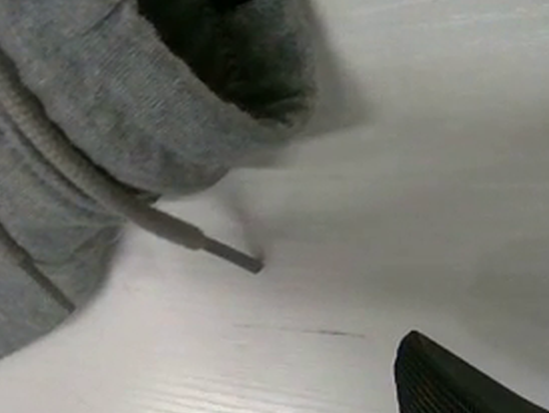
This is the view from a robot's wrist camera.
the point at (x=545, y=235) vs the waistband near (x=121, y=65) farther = point at (x=545, y=235)
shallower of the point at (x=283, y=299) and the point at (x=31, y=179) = point at (x=31, y=179)
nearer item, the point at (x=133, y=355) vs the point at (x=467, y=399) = point at (x=467, y=399)
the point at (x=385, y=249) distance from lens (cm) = 17.2
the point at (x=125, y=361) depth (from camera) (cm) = 24.1
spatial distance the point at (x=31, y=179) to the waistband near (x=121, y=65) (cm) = 4.5
